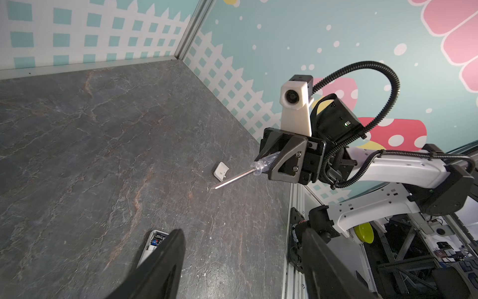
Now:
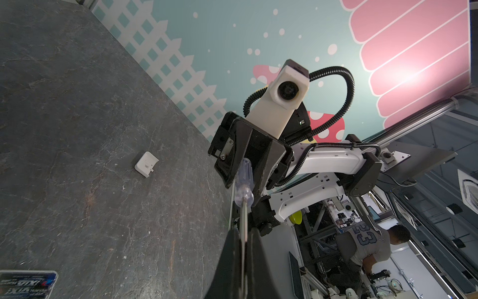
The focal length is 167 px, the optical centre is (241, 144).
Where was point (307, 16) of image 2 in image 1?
[365, 23]
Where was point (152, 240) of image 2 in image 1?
[227, 230]
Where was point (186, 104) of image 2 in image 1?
[247, 120]
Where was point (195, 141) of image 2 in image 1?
[255, 152]
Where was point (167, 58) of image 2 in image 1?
[232, 85]
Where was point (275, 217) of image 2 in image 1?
[333, 227]
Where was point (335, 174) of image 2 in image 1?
[405, 187]
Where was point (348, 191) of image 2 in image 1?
[423, 208]
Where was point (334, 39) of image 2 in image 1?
[402, 39]
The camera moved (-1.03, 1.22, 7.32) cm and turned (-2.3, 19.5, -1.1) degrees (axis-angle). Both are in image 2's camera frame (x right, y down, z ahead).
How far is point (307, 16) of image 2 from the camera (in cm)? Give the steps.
Same point in image 1: (365, 23)
Lens distortion: small, but non-square pixels can throw off triangulation
Depth: about 53.2 cm
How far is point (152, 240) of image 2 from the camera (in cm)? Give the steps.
Same point in image 1: (227, 230)
Lens distortion: small, but non-square pixels can throw off triangulation
Depth: about 31.6 cm
